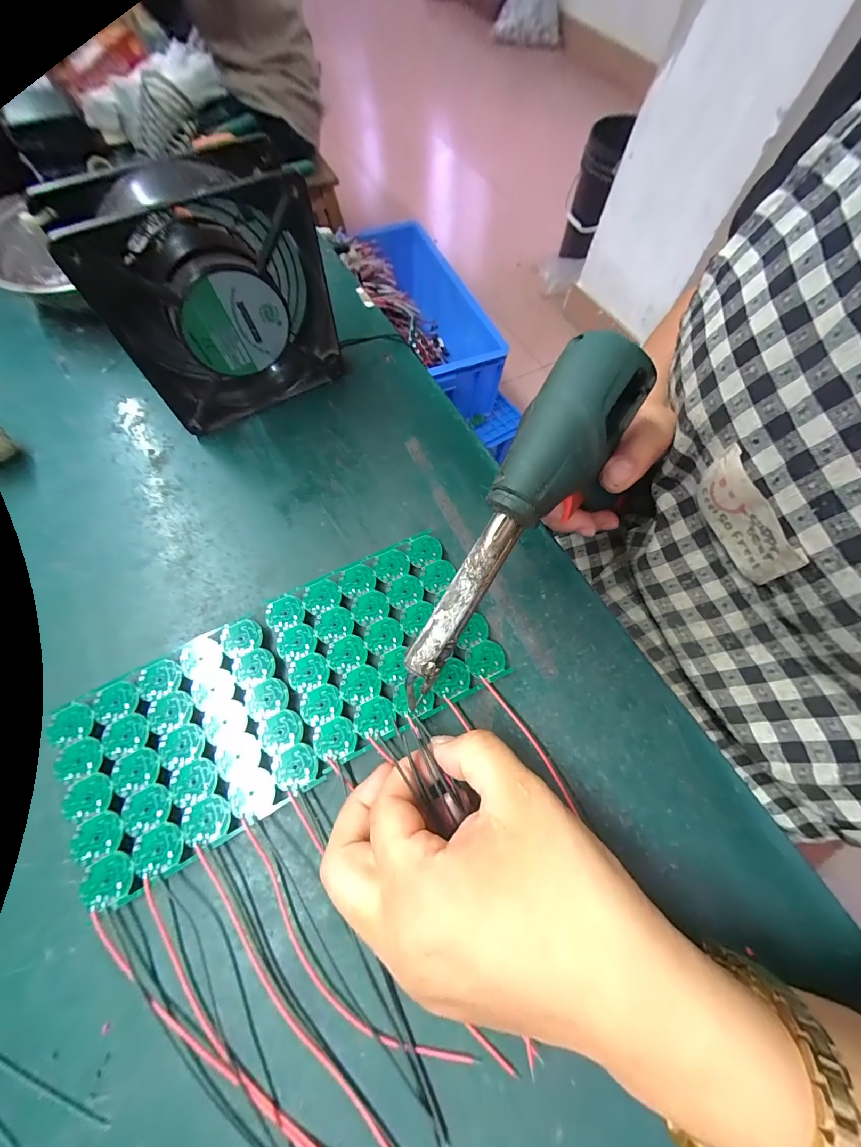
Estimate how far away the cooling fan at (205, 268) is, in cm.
23.3
